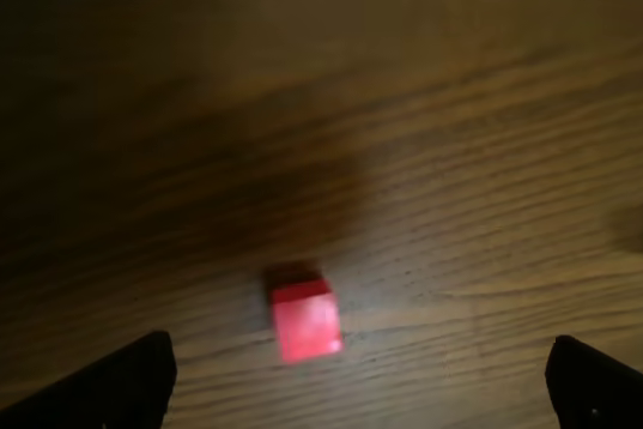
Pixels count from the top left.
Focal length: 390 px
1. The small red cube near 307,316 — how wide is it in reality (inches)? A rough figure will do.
1in
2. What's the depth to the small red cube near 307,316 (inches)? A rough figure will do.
7in
